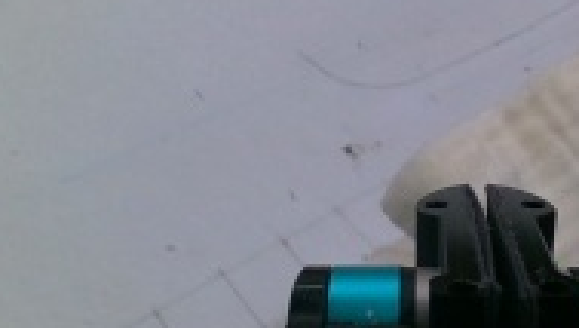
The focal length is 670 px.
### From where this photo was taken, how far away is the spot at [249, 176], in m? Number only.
0.215

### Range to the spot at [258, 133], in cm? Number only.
22.9

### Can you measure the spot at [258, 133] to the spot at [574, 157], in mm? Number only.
112

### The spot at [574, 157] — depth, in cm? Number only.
14.6

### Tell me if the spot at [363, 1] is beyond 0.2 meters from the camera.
yes

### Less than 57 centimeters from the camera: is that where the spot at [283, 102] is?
yes

